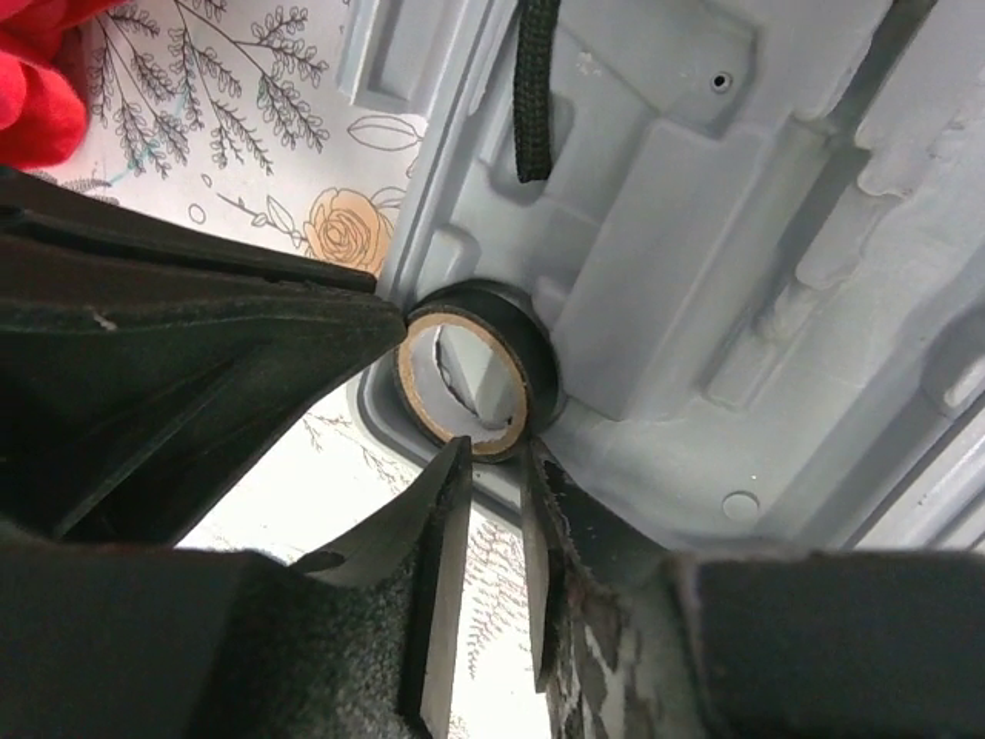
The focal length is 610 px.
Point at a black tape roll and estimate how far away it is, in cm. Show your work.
Location: (480, 307)
Edges: (424, 298), (525, 438)
Size in pixels = √((525 - 424)² + (438 - 298)²) = 173 px
Real size ≈ 4.1 cm
Depth = focal length · real size / size in pixels = 610 · 4.1 / 173 = 14.5 cm
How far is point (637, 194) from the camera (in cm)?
12.4
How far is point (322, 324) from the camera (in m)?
0.12
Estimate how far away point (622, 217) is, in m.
0.13
